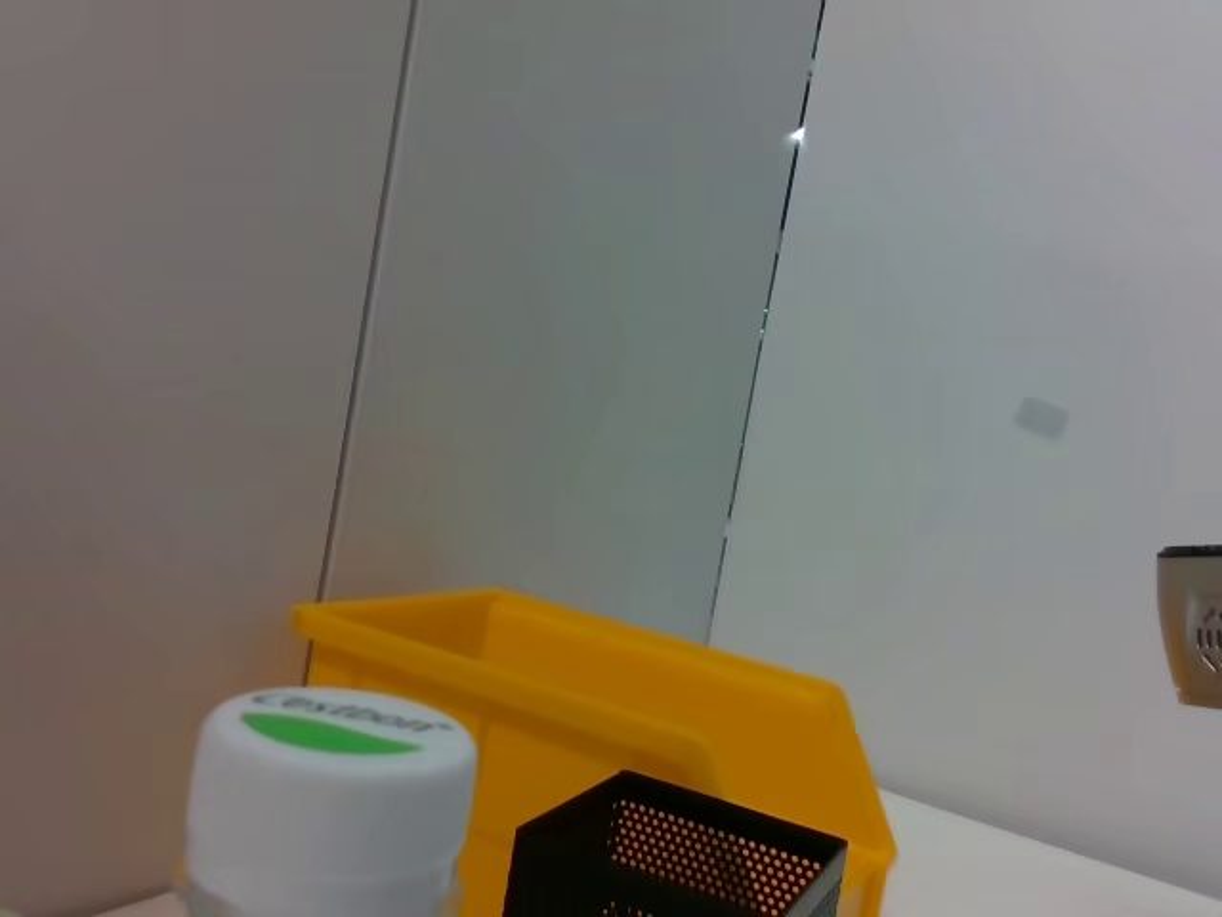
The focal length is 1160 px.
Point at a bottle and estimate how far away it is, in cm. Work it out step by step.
Pixel: (329, 810)
Endpoints: (189, 802), (470, 802)
Span in the image = 470 - 189 = 281 px
Physical span ~ 3.1 cm
Depth = focal length * physical span / span in the image = 1160 * 3.1 / 281 = 12.8 cm
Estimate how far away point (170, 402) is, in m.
0.431
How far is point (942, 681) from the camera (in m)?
0.783
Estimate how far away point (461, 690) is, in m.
0.424
